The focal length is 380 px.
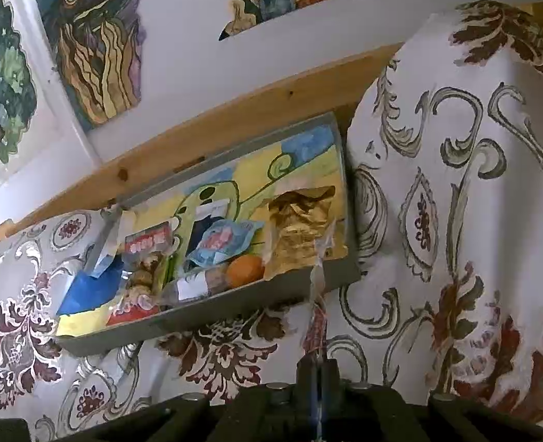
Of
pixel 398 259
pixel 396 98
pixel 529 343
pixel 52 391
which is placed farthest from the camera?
pixel 52 391

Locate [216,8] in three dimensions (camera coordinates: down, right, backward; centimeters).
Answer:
(-30.8, -8.7, -49.4)

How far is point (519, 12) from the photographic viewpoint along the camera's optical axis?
25.9 cm

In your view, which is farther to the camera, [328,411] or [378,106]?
[378,106]

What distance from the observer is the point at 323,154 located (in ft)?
1.46

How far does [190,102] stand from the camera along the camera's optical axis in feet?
1.86

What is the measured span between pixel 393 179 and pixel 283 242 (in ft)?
0.34

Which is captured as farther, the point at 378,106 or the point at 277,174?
the point at 277,174

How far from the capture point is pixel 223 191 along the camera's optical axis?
493 mm

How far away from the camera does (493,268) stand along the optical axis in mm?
139

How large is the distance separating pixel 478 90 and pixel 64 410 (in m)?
0.52

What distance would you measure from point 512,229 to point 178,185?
0.47 meters

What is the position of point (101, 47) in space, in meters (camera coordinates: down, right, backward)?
(-0.290, -0.283, -0.545)

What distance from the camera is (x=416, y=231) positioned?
26.1 cm

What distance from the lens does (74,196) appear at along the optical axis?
0.60 metres

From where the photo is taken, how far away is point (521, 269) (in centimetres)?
13.8

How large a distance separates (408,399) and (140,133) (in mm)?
569

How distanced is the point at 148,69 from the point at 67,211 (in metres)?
0.28

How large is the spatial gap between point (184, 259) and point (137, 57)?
0.35 m

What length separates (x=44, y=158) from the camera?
665 millimetres

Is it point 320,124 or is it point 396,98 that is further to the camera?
point 320,124

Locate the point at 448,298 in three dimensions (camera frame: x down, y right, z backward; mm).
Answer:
(36, 85, -170)

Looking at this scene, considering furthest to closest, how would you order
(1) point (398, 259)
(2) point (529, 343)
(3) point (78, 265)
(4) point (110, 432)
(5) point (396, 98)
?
(3) point (78, 265) > (5) point (396, 98) > (1) point (398, 259) > (2) point (529, 343) > (4) point (110, 432)
